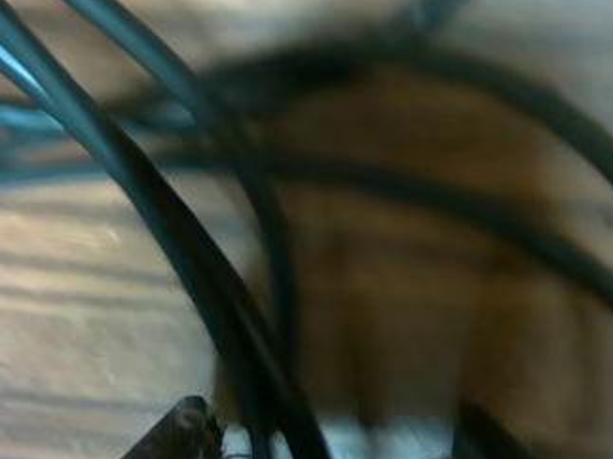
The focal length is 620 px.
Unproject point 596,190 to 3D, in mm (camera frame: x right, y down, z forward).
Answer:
(41, -5, 84)

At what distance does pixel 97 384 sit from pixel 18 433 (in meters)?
0.020

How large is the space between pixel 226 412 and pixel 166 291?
2.3 centimetres

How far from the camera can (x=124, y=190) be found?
0.305 ft

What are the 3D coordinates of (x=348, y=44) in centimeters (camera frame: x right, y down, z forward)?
(0.6, -2.6, 8.7)

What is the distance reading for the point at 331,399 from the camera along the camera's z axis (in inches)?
3.96

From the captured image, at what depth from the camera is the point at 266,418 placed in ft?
0.329

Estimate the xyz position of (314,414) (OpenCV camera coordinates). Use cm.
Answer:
(0.1, 3.0, 10.1)

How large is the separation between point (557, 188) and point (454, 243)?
1.6 cm

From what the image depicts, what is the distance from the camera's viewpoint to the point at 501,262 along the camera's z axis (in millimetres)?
89

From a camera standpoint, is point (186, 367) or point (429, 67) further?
point (186, 367)

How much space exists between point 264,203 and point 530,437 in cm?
5.5

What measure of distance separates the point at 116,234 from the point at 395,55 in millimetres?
53

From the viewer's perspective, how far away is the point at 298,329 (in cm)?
9.9

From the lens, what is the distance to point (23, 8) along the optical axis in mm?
96

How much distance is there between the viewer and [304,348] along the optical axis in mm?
99

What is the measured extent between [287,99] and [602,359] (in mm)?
60

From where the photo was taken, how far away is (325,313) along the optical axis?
0.319 feet

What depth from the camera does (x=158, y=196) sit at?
0.304 feet

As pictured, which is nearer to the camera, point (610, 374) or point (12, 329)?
point (610, 374)

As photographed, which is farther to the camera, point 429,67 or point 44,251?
point 44,251
